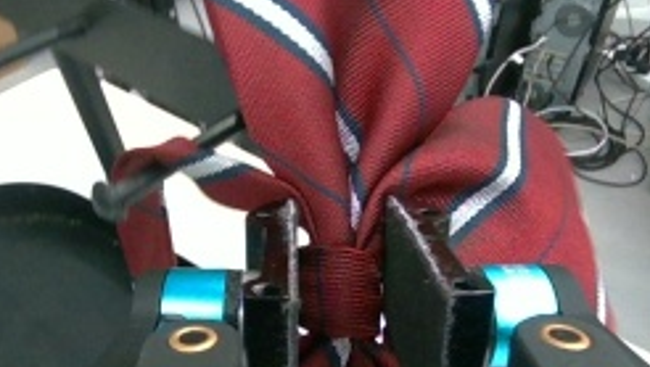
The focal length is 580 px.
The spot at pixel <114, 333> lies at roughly 28.8 cm from the camera.
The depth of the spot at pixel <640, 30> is 197.0 cm.
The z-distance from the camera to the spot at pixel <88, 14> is 15.4 cm.
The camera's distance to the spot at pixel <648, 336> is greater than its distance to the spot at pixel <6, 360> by 81.5 cm.
